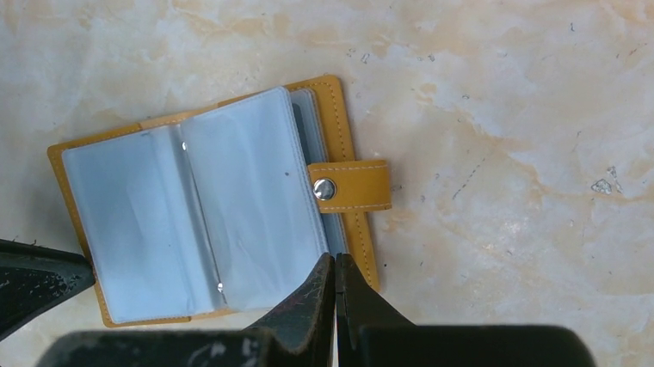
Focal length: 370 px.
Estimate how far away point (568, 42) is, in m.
0.15
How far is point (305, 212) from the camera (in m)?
0.17
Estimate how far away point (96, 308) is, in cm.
21.1
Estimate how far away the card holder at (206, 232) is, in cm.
17.4
